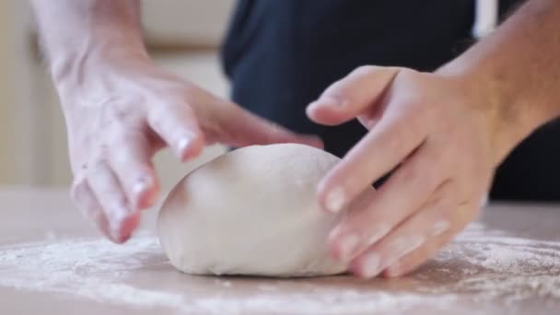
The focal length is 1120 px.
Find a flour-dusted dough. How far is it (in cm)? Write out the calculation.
Position in the image: (251, 214)
Edges: (159, 230), (338, 215)
Size in the image = √((338 − 159)² + (230 − 215)²) = 180 px
Actual size ≈ 15.0 cm
Depth = focal length × actual size / size in the image = 1120 × 15.0 / 180 = 93.3 cm
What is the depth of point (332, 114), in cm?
88.9
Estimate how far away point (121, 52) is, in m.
1.136
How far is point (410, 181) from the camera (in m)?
0.891
